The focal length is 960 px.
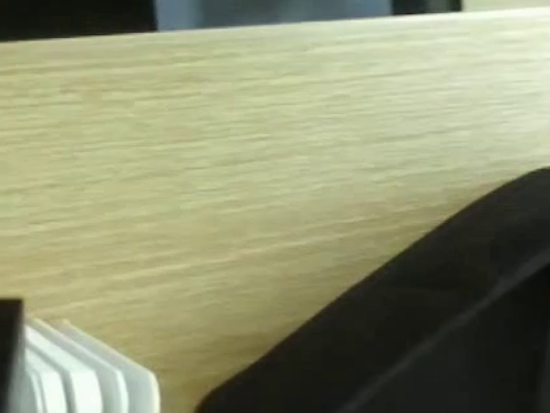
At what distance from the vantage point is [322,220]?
0.35 metres

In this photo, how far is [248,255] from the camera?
0.33 m

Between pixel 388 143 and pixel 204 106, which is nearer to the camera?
pixel 204 106

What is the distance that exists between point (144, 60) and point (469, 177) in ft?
0.43

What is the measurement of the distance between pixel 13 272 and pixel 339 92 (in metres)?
0.13

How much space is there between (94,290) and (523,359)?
6.37 inches

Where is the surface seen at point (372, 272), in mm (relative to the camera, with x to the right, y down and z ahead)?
(34, 23, 354)

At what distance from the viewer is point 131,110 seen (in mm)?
316

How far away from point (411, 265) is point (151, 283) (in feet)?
0.29

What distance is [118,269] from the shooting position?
1.035 ft

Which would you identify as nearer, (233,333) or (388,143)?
(233,333)

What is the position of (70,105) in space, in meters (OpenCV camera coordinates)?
(-0.067, -0.033, 0.307)

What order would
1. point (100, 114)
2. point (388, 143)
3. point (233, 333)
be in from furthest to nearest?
1. point (388, 143)
2. point (233, 333)
3. point (100, 114)

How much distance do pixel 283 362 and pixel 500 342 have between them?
9.2 centimetres

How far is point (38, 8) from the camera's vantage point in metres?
1.11

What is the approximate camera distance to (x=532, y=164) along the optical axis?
380 millimetres

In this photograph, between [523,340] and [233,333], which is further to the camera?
[523,340]

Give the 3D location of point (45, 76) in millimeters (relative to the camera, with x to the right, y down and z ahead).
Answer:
(-74, -42, 303)

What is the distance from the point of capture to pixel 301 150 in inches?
13.45

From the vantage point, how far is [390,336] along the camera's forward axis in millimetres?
297

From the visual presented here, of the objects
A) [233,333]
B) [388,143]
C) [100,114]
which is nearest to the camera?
[100,114]

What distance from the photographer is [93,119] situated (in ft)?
1.02

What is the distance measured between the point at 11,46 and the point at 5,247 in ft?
0.21
